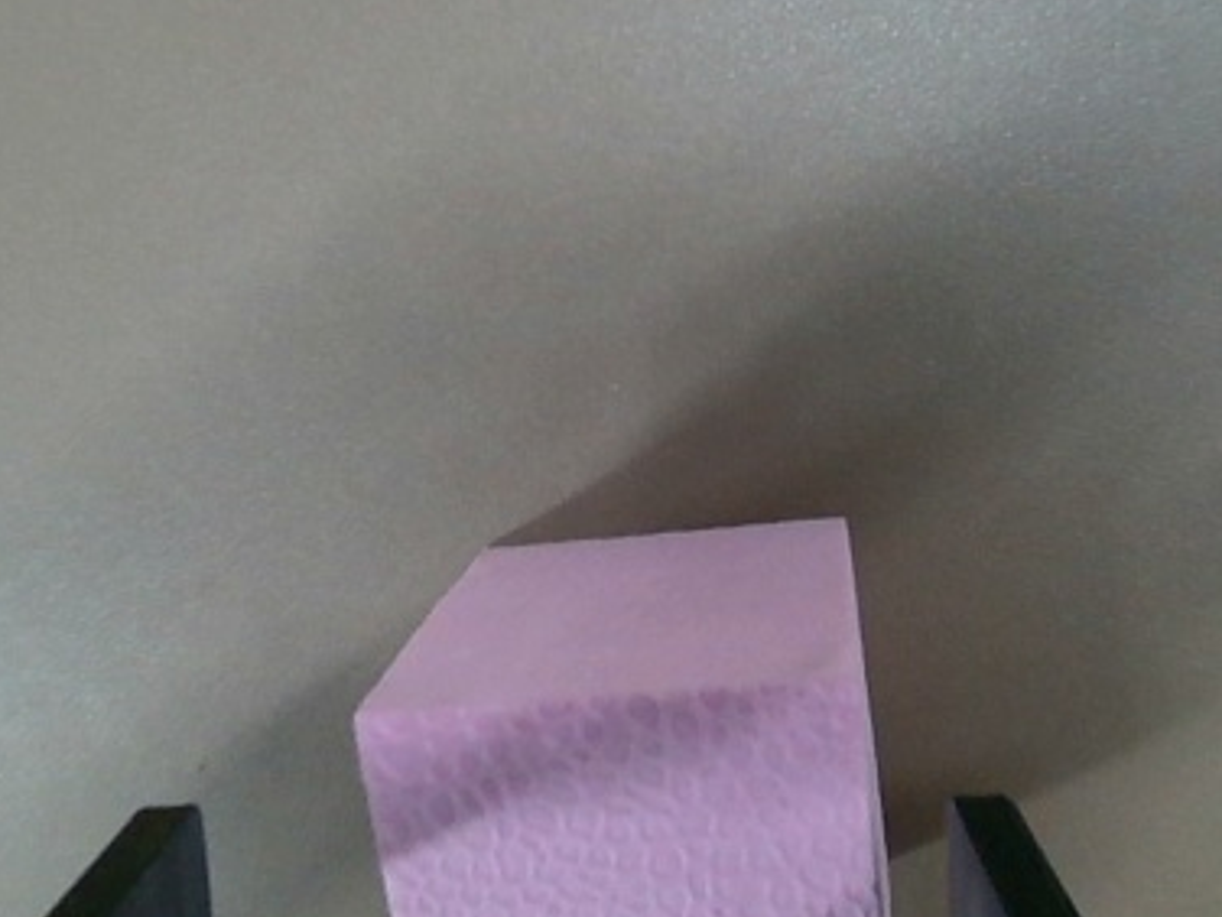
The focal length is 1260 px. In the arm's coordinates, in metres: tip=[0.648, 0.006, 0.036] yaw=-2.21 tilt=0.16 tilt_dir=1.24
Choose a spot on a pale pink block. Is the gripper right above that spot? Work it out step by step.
Pale pink block: pixel (628, 879)
Where the gripper would land: (581, 817)
Offset right in the picture ≈ 0.010 m
Offset up in the picture ≈ 0.004 m
Picture right, in the arm's axes = (cos(yaw), sin(yaw)) = (cos(-2.21), sin(-2.21)) = (-0.597, -0.803)
Picture up, in the arm's axes = (-sin(yaw), cos(yaw)) = (0.803, -0.597)
Move = offset right · picture right + offset up · picture up = 0.010 · (-0.597, -0.803) + 0.004 · (0.803, -0.597) = (-0.003, -0.010) m
Target = tip + move = (0.648, 0.006) + (-0.003, -0.010) = (0.645, -0.004) m
Distance to move = √((-0.003)² + (-0.010)²) = 0.010 m
Lined up (within 0.02 m)? 0.010 < 0.02, so yes
